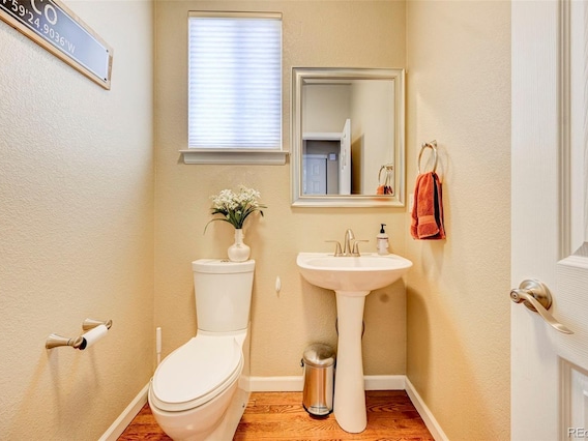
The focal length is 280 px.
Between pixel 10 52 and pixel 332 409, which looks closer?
pixel 10 52

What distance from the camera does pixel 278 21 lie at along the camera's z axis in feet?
5.68

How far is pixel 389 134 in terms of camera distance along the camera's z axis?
5.64 ft

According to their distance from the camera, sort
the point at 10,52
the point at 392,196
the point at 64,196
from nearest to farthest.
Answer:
the point at 10,52, the point at 64,196, the point at 392,196

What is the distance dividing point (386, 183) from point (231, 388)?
136 cm

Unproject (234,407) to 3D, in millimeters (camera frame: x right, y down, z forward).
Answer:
(-275, 869, 1315)

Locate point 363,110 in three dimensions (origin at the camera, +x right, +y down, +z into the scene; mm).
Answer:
(435, -684, 1724)

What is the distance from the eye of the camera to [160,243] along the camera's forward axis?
174 centimetres

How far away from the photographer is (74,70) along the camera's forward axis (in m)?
1.12

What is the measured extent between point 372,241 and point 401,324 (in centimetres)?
55

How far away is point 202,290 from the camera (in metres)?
1.56

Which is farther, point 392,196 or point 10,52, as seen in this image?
point 392,196

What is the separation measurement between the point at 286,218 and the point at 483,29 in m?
1.23

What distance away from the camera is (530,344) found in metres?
0.52

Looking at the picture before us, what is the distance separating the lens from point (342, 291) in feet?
4.61

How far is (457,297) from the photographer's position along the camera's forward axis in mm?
1143

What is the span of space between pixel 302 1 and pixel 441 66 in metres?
0.98

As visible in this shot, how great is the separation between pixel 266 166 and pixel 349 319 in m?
1.00

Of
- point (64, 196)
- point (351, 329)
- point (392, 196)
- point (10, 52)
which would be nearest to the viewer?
point (10, 52)

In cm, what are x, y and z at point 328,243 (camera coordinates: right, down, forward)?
(21, 14, 171)

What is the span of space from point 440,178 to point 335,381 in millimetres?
1151

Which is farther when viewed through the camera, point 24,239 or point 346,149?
point 346,149

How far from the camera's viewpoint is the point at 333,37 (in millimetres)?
1711
